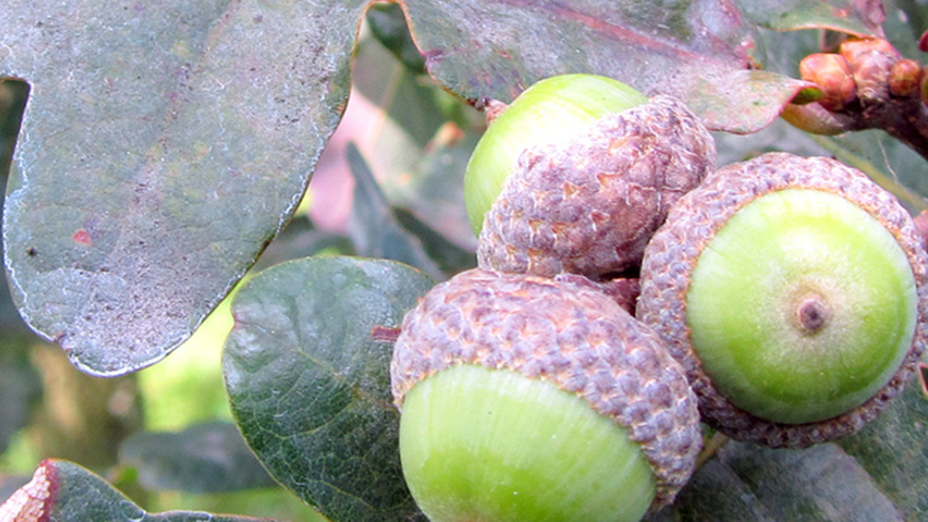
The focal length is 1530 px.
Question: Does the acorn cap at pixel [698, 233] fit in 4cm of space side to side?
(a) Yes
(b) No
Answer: (a)

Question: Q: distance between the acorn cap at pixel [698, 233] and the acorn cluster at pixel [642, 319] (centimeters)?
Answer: 0.7cm

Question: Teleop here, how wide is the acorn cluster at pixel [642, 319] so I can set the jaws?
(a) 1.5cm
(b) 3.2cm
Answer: (b)

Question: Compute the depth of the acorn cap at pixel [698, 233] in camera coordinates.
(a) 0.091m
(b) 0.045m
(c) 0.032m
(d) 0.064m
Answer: (a)

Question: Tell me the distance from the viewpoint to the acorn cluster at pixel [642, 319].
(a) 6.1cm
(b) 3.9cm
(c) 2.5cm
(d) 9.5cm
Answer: (d)

